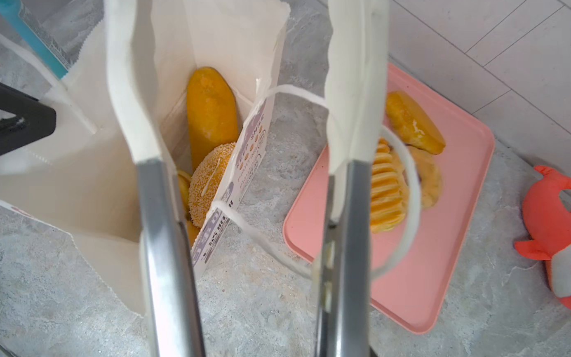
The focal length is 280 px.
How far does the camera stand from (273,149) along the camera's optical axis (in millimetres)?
464

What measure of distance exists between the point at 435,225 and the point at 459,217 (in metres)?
0.048

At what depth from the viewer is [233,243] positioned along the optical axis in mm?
415

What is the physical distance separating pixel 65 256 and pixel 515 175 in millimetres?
762

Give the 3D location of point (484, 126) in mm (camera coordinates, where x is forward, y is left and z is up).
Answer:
(547, -367, 91)

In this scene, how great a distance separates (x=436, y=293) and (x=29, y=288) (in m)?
0.590

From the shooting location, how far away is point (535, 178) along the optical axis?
55.8cm

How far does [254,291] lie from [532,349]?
453mm

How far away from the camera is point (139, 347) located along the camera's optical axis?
1.178 ft

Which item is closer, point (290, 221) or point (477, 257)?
point (290, 221)

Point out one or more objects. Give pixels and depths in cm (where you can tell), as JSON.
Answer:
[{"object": "long loaf", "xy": [212, 114], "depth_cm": 33.9}, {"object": "ridged roll", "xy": [389, 192], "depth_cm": 42.7}, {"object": "cord handle", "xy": [412, 200]}, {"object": "sesame-speckled roll", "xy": [212, 174], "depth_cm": 33.2}, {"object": "wedge pastry", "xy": [414, 124], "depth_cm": 46.1}, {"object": "pink tray", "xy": [440, 252], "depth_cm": 47.7}]

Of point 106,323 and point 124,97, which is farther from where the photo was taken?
point 106,323

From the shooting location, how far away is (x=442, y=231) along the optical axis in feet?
1.595

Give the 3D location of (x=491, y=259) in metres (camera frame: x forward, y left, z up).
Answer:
(0.498, -0.344, -0.128)

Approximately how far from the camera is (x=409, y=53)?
56.1 cm

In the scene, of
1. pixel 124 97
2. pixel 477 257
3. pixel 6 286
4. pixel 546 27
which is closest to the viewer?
pixel 124 97

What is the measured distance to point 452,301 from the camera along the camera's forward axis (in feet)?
1.530

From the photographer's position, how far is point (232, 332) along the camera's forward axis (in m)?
0.387
